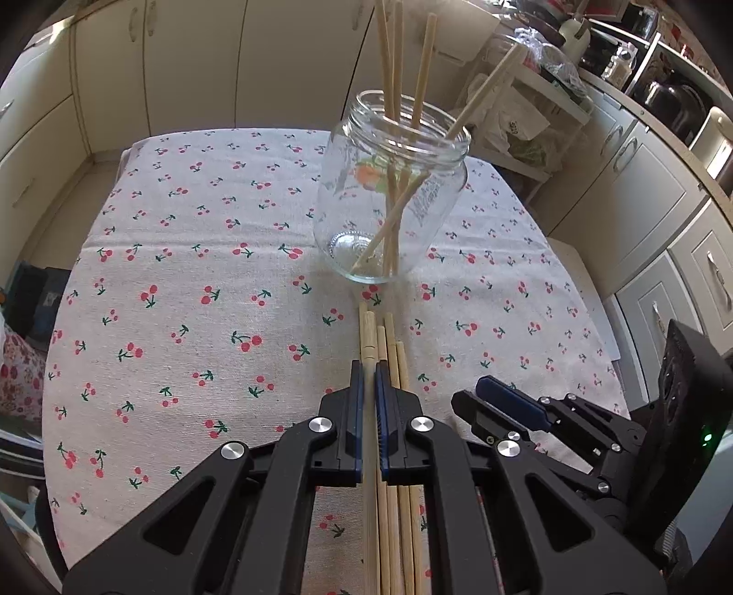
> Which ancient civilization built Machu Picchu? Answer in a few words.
The Inca
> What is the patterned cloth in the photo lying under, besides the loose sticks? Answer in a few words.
A clear glass jar
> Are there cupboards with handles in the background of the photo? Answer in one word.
Yes
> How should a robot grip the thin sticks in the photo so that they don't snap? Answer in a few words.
Gently, with light, even pressure
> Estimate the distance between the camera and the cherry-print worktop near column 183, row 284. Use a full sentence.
From the look of it, the cherry-print worktop near column 183, row 284 is 16.4 centimeters from the camera.
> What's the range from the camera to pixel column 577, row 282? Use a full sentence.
In camera coordinates, pixel column 577, row 282 has a depth of 59.3 centimeters.
